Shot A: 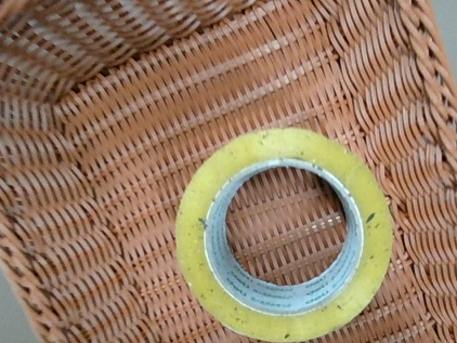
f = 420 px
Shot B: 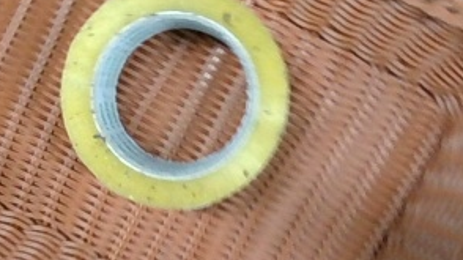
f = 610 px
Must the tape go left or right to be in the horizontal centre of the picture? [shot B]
Right.
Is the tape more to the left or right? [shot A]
Right.
